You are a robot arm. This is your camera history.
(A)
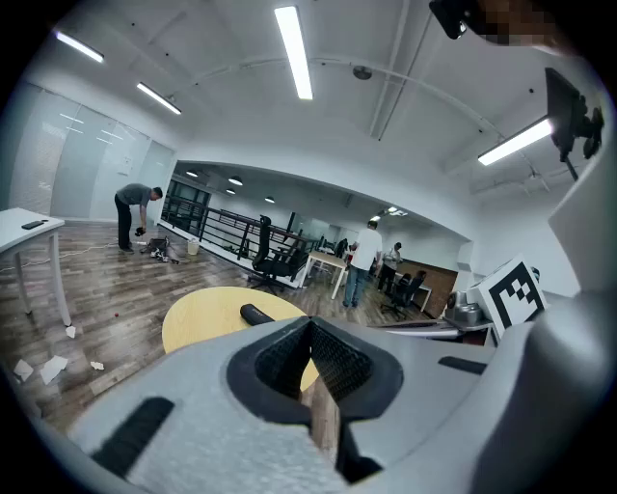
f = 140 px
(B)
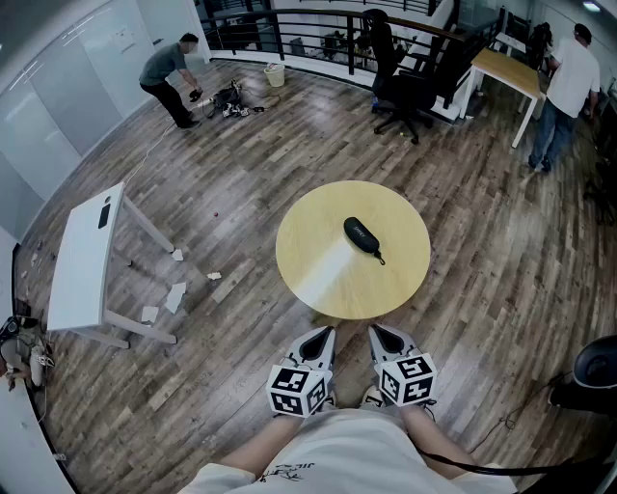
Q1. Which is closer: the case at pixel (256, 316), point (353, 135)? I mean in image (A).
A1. The case at pixel (256, 316)

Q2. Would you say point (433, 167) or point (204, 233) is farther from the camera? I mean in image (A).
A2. Point (204, 233)

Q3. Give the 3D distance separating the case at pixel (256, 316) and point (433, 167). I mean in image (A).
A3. 380 centimeters

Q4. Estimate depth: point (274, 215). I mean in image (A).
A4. 554 centimeters

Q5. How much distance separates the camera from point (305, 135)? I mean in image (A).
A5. 268 centimeters

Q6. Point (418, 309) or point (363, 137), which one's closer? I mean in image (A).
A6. Point (363, 137)

